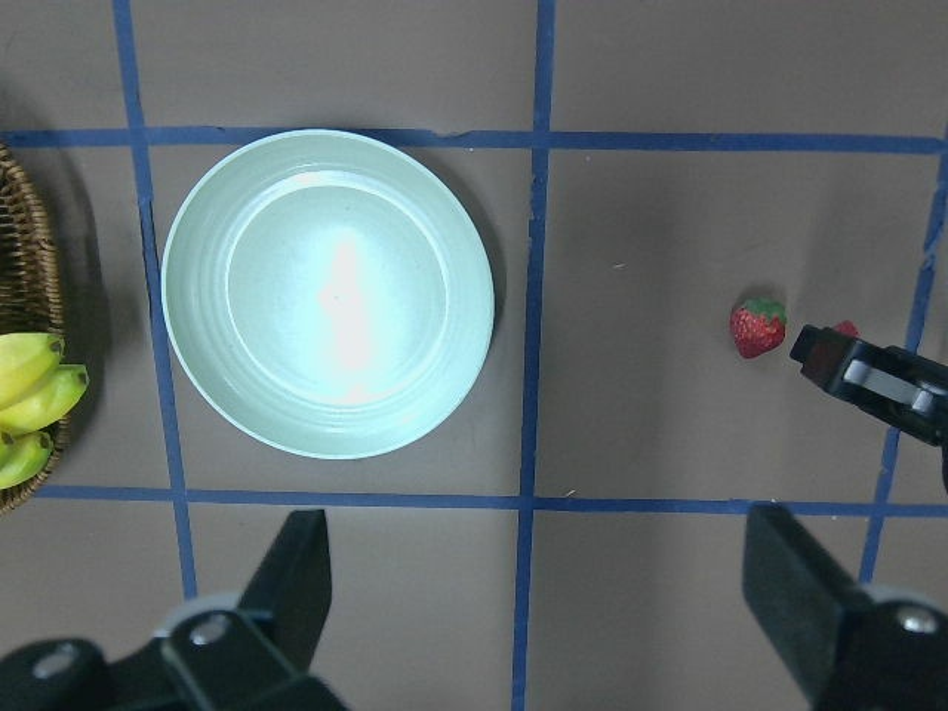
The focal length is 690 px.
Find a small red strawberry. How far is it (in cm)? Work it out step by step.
Position in the image: (759, 322)
Edges: (732, 336), (784, 315)
Apparent span = sqrt((784 - 732)^2 + (336 - 315)^2) = 56 px
Actual span ≈ 3.2 cm
Distance = focal length * actual span / apparent span = 690 * 3.2 / 56 = 39.4 cm
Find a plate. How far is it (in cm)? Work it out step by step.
Position in the image: (328, 288)
Edges: (162, 294), (492, 294)
Apparent span = 492 - 162 = 330 px
Actual span ≈ 19.6 cm
Distance = focal length * actual span / apparent span = 690 * 19.6 / 330 = 41.0 cm
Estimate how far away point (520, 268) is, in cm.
42.7
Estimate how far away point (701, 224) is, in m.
0.417
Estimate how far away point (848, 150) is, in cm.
40.3
